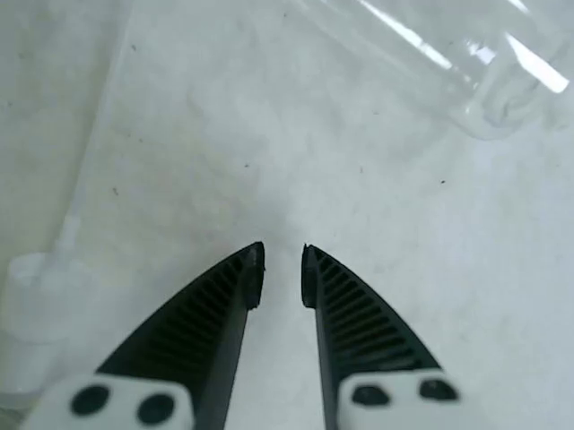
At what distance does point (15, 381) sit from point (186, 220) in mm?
79

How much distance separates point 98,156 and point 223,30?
5.8 cm

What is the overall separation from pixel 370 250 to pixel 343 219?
0.01 meters

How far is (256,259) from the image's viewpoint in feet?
0.42

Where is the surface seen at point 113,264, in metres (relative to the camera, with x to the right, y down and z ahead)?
(-0.061, 0.017, 0.137)

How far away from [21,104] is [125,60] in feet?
0.11

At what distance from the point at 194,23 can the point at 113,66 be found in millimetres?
29

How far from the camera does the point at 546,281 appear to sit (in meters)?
0.16

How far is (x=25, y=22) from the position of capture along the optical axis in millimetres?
123

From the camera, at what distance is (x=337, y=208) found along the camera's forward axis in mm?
145

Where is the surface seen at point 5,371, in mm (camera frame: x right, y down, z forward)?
(-97, 52, 135)

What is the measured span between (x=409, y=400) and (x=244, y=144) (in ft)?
0.31

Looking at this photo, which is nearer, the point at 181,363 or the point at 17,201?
the point at 181,363

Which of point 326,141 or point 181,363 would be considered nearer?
point 181,363

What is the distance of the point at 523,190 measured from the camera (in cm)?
15.3

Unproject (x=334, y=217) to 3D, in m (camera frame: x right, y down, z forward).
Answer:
(0.014, 0.001, 0.145)

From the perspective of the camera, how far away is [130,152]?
0.13 metres

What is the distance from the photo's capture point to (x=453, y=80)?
5.67 inches

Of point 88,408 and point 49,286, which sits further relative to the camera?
point 49,286

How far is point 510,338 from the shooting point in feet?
0.52

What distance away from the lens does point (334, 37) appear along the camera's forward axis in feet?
0.45
